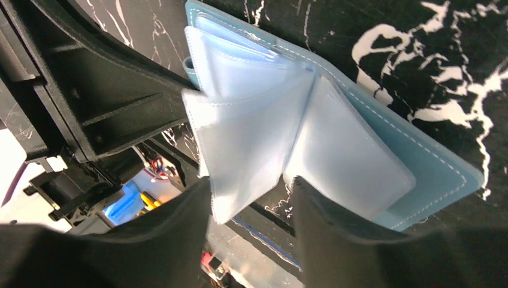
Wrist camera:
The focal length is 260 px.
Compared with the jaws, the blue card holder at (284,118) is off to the right.
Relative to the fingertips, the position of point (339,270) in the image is lower.
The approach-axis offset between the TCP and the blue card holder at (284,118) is 0.7 inches.
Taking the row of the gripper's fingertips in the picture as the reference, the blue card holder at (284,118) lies above it.
